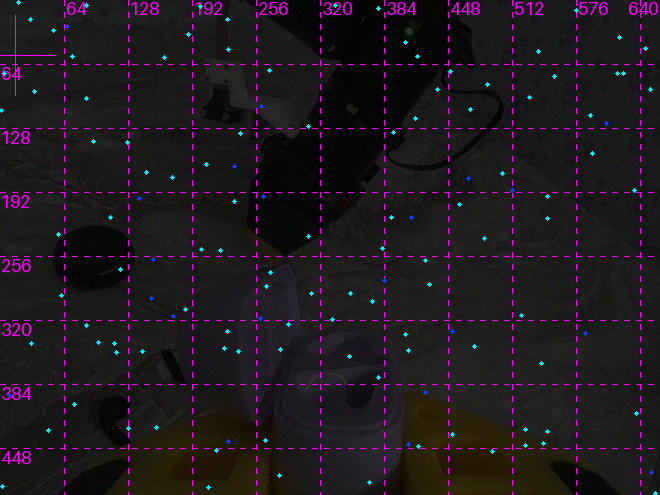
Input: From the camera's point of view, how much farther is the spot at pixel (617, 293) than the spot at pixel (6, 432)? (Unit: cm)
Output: By about 28.0 cm.
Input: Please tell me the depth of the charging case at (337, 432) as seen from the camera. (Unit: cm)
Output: Maybe 6.0 cm.
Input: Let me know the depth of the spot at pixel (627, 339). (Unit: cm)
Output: It's about 45.0 cm away.
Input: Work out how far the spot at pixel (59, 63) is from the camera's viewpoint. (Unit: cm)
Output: Approximately 43.8 cm.
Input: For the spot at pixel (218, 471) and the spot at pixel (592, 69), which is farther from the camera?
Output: The spot at pixel (592, 69) is more distant.
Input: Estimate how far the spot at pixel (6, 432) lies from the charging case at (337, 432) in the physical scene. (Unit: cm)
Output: The distance is about 24.6 cm.
